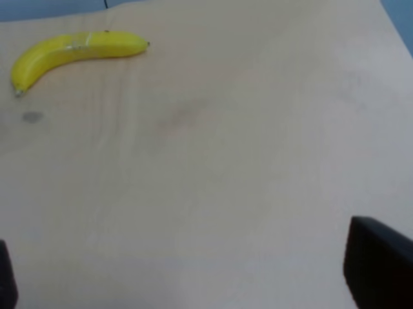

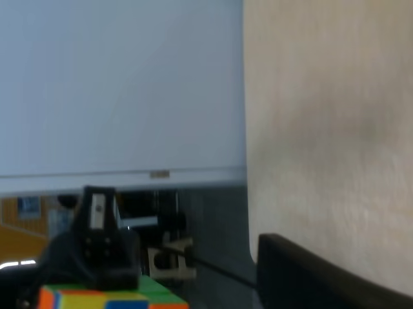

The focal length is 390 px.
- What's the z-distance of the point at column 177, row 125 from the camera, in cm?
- That's 68.3 centimetres.
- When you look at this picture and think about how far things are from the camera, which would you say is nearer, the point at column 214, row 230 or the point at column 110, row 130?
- The point at column 110, row 130 is in front.
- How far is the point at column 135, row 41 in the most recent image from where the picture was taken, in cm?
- It's roughly 66.1 centimetres from the lens.
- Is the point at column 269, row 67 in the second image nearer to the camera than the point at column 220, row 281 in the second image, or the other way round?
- The point at column 269, row 67 in the second image, I think.
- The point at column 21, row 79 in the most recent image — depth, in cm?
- That's 62.0 centimetres.
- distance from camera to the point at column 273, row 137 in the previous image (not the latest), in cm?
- Roughly 47.0 centimetres from the viewpoint.
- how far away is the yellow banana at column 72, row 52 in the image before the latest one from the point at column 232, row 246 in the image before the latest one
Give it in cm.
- My estimate is 35.0 centimetres.
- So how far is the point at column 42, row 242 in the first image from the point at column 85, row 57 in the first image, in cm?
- Estimated: 27.4 centimetres.
